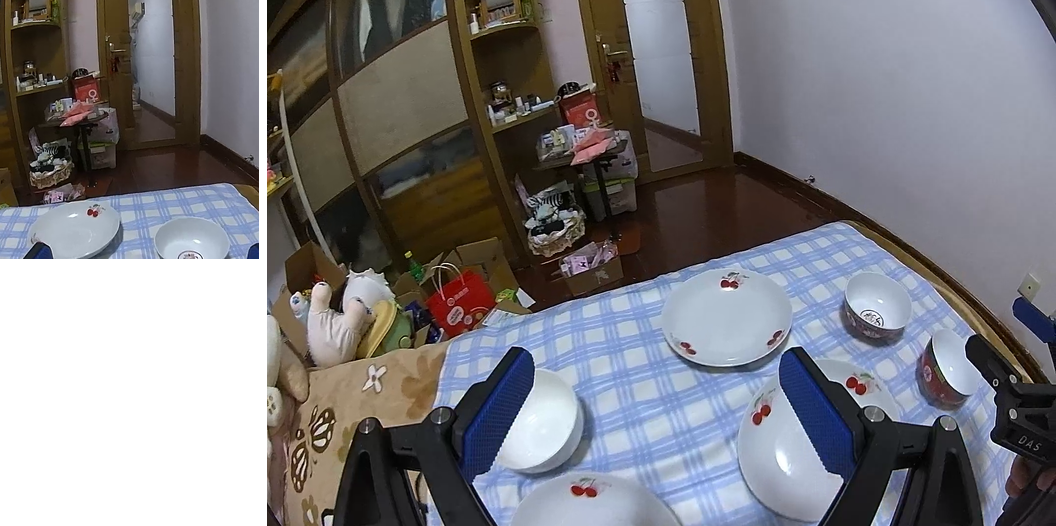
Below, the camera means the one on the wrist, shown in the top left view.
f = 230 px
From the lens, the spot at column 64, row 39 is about 149.6 centimetres away.
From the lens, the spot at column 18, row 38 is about 131.3 centimetres away.
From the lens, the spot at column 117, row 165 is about 181.4 centimetres away.
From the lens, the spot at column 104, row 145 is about 166.4 centimetres away.
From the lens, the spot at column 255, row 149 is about 142.0 centimetres away.
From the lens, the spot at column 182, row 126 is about 216.9 centimetres away.
